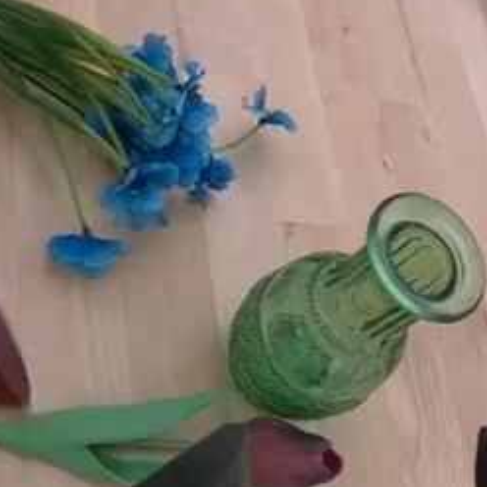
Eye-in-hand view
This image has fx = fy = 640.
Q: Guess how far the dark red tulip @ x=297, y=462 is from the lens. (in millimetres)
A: 282 millimetres
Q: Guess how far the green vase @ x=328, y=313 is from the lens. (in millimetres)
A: 256 millimetres
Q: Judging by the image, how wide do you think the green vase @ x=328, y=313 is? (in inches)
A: 2.3 inches
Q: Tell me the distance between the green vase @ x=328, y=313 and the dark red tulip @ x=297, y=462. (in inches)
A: 2.8 inches
